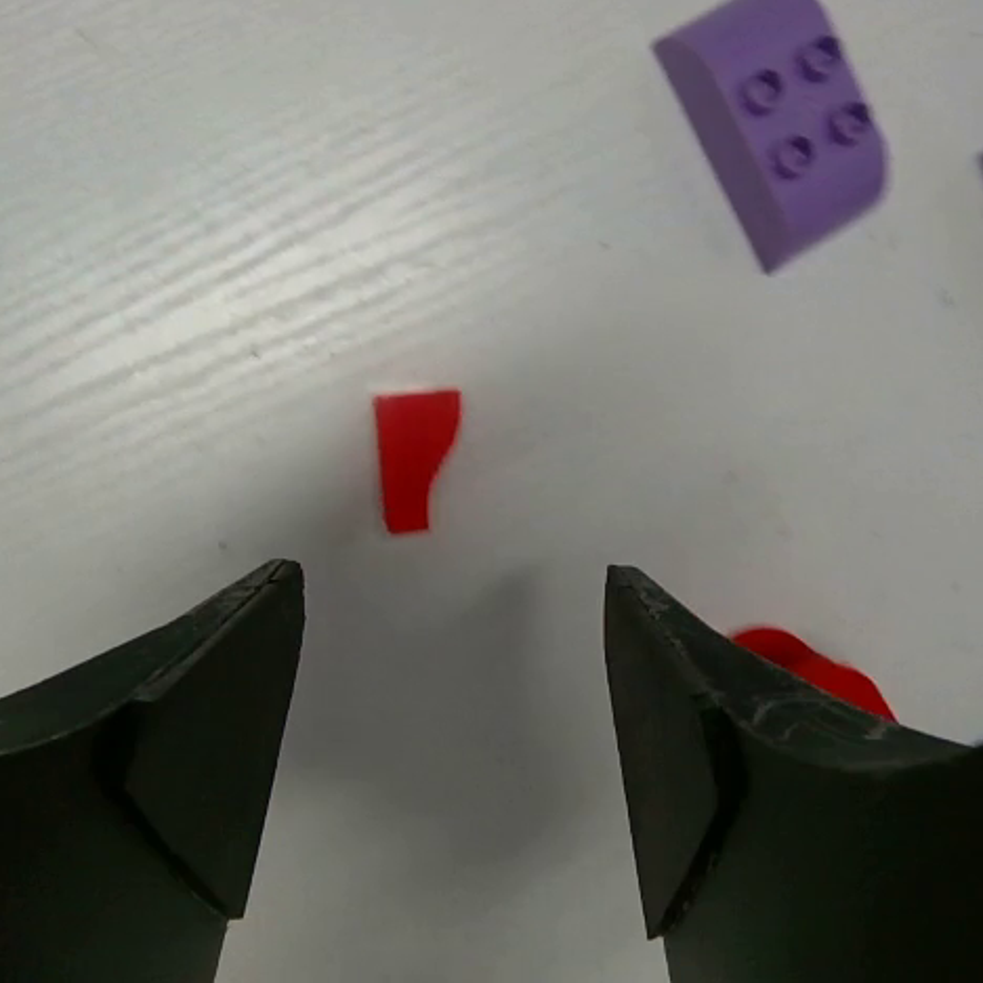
Suppose you drive the end effector forward by 20 cm. Would you still come up short of the purple brick located at x=759, y=70? Reply YES or NO.
NO
Is the purple brick located at x=759, y=70 right of the gripper or left of it? Reply in plain English.
To center on the purple brick located at x=759, y=70, the arm must translate right.
